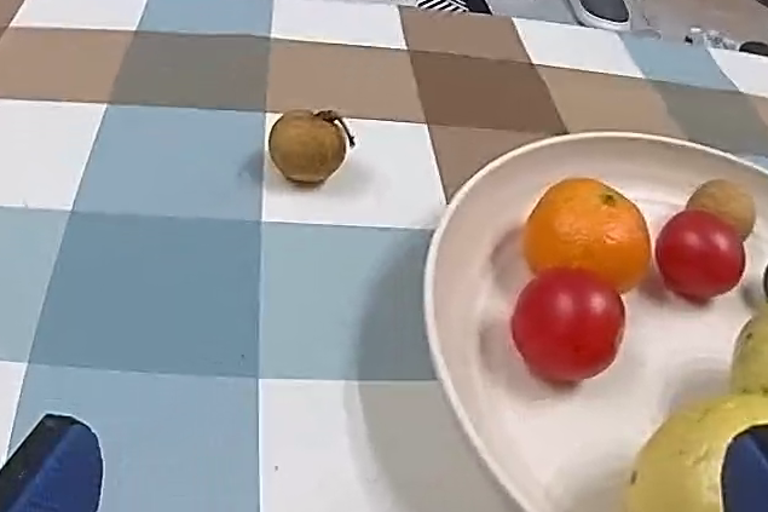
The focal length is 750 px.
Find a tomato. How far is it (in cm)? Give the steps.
Location: (566, 320)
Edge pixels: (510, 326), (624, 326)
Apparent size = 624 - 510 = 114 px
Real size ≈ 3.1 cm
Distance from the camera = focal length * real size / apparent size = 750 * 3.1 / 114 = 20.4 cm
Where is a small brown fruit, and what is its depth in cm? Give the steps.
Location: (311, 145)
Edge pixels: (280, 171), (337, 115)
Apparent size = sqrt((337 - 280)^2 + (171 - 115)^2) = 80 px
Real size ≈ 2.7 cm
Distance from the camera = focal length * real size / apparent size = 750 * 2.7 / 80 = 25.3 cm
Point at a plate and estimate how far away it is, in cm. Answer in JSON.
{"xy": [560, 452], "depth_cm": 19.1}
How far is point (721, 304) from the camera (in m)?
0.247
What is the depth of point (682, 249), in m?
0.235
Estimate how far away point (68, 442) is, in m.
0.097
